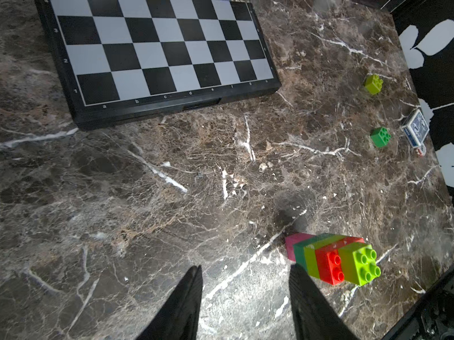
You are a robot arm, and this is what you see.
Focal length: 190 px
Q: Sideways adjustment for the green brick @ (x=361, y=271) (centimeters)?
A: Roughly 12.2 cm to the right for the green brick @ (x=361, y=271).
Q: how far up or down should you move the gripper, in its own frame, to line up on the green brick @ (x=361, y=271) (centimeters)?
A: The gripper's vertical error to the green brick @ (x=361, y=271), expressed in its own frame, is 9.1 cm down.
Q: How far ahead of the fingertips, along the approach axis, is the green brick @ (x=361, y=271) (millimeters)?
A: Approx. 66 mm.
